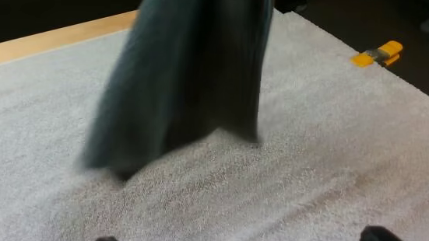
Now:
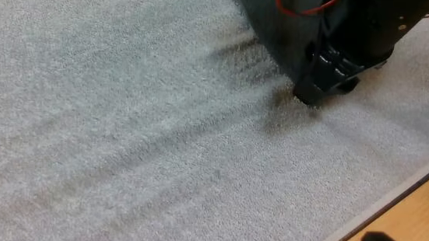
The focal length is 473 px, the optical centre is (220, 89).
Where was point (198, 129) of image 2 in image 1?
out of view
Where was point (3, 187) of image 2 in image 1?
out of view
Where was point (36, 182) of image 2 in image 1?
out of view
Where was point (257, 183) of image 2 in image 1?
out of view
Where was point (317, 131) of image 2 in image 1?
out of view
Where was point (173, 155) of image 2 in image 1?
out of view
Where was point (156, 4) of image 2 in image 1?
[184, 198]
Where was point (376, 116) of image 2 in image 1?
out of view
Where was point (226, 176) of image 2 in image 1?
out of view
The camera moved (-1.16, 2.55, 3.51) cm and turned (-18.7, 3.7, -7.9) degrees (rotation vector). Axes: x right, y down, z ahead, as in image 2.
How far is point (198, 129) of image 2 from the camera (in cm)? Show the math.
Same point in image 1: out of view, so can't triangulate
Depth by eye ≈ 40.3 cm
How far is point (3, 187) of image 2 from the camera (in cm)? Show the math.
Same point in image 1: out of view, so can't triangulate
Depth by eye ≈ 33.6 cm
